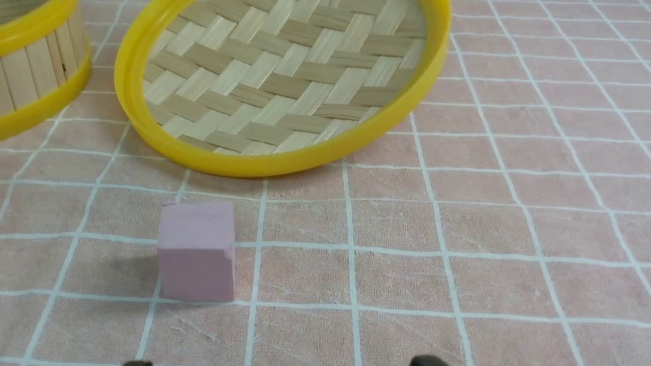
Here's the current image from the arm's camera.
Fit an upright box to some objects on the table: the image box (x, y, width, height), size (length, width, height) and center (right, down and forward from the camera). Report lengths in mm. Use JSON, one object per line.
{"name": "pink cube", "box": [158, 201, 77, 101], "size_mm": [34, 33, 35], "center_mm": [-60, 34, 279]}

